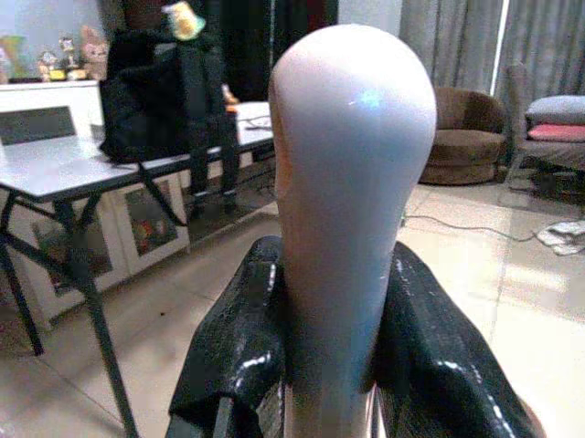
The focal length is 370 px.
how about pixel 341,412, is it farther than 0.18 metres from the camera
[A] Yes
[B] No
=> B
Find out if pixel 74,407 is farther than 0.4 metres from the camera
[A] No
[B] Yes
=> B
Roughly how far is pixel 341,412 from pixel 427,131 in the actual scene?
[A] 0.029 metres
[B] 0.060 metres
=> B
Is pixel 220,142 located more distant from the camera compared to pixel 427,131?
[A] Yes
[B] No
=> A
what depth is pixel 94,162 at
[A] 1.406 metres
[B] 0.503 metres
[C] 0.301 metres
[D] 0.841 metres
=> D
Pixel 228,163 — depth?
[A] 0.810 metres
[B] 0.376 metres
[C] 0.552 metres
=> A
